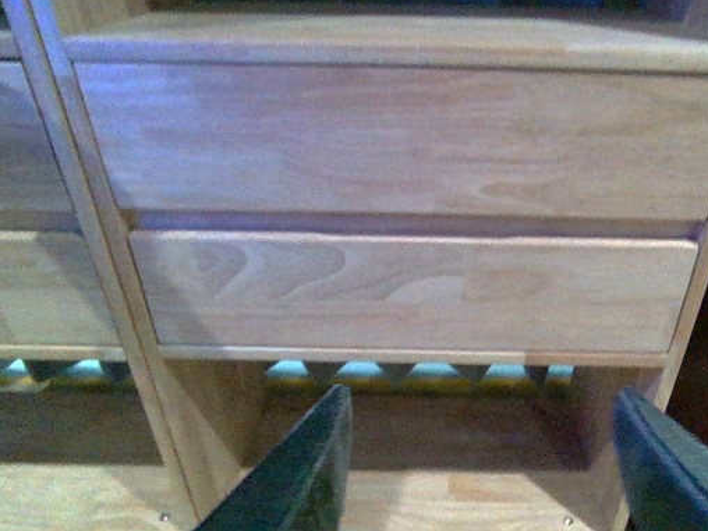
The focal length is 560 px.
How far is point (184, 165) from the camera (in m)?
0.47
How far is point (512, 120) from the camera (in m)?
0.46
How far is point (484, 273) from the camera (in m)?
0.54
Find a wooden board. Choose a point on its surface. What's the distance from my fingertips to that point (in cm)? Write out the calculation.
Where the fingertips would meet: at (478, 407), depth ≈ 10.0 cm
Wooden board: at (287, 140), depth ≈ 46.3 cm
Forward = object depth − fingertip depth = 46.3 − 10.0 = 36.3 cm
Right of the fingertips ≈ -13.0 cm
Down from the fingertips ≈ -14.1 cm
Distance = √(forward² + right² + down²) = √(36.3² + (-13.0)² + (-14.1)²) = 41.1 cm
